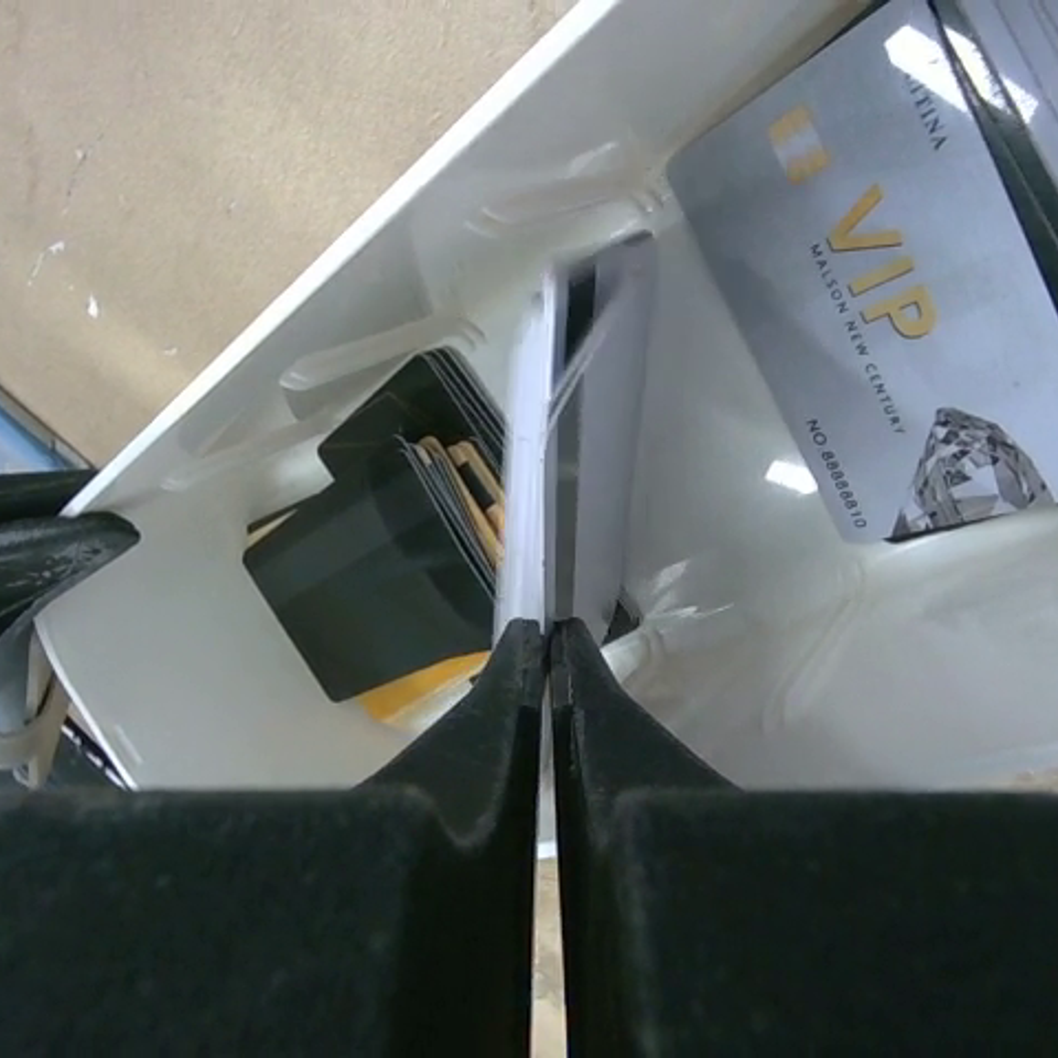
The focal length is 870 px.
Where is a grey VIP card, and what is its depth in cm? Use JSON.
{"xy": [845, 203], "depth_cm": 16.2}
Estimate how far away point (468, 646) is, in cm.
23.2
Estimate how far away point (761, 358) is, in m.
0.181
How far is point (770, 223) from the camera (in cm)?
17.0
